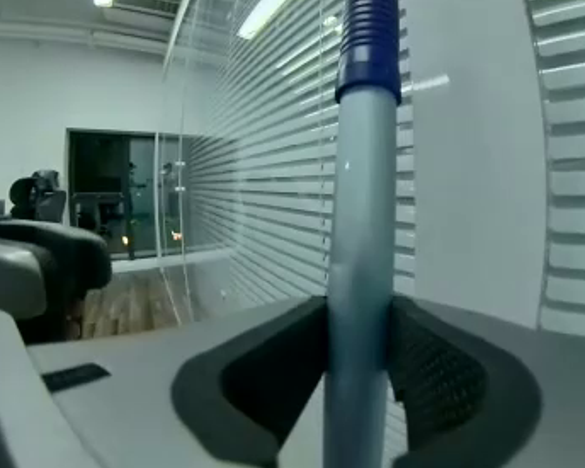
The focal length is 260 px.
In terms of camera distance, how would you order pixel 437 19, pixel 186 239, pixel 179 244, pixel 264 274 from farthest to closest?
pixel 179 244
pixel 186 239
pixel 264 274
pixel 437 19

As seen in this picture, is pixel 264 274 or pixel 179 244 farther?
pixel 179 244

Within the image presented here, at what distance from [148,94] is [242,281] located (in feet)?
12.761

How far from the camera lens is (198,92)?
0.917m

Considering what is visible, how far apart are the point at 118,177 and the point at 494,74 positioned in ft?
14.887

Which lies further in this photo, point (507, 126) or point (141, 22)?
point (141, 22)

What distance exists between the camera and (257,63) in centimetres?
45.3

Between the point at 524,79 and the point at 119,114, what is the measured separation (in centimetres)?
432.2

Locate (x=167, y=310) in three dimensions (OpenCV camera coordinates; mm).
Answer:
(-1250, 781, 2596)

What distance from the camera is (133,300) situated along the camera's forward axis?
2.785 meters

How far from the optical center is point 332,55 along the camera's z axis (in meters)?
0.265

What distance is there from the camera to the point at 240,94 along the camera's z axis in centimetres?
53.0

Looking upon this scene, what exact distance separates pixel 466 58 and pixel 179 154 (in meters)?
1.355

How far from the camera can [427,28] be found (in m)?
0.150

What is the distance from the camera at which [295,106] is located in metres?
0.350

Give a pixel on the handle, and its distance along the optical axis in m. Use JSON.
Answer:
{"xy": [361, 249], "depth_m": 0.097}

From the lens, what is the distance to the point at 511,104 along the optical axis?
115 mm

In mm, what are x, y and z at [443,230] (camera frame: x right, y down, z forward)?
(118, 1, 182)
